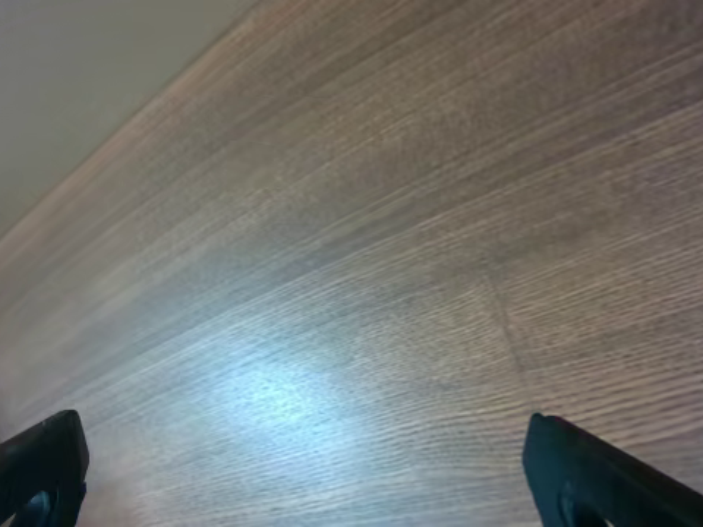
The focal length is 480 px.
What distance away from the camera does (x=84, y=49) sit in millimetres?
372

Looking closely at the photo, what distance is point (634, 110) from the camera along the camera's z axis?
25.2 cm

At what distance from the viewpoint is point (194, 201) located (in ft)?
1.313

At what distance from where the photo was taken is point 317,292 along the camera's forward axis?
32.9 centimetres

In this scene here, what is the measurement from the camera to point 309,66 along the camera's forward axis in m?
0.357

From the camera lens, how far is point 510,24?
0.288 m

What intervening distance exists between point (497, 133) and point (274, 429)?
0.242 metres

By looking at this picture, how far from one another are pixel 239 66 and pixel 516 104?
23.4 centimetres

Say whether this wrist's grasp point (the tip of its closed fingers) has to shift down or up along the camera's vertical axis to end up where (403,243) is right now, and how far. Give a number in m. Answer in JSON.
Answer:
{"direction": "up", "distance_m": 0.047}

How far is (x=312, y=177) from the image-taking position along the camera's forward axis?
13.53 inches

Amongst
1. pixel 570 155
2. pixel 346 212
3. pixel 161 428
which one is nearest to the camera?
pixel 570 155

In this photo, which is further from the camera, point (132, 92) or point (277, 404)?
point (132, 92)

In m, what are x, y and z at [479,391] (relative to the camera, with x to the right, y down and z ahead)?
(0.071, 0.071, 0.269)

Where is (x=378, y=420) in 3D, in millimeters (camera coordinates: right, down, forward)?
(16, 97, 295)

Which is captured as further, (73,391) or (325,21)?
(73,391)

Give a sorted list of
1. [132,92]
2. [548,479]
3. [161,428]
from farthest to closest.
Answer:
[132,92], [161,428], [548,479]

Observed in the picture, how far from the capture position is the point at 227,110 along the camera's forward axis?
15.55 inches

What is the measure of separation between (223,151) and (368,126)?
13.5cm

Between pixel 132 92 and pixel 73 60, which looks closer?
pixel 73 60

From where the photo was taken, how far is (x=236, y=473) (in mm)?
342

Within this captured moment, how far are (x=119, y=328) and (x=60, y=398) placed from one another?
11.5cm

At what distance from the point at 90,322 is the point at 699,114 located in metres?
0.494

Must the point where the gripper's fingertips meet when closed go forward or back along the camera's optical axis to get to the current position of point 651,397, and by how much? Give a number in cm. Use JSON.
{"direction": "forward", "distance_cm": 13.8}

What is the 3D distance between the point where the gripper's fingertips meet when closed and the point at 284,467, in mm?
254

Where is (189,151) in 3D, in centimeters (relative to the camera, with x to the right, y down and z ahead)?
(-14.4, -9.9, 41.1)

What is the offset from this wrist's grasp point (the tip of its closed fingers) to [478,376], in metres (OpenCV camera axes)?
(0.078, 0.029, 0.176)

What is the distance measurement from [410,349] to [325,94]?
19.2cm
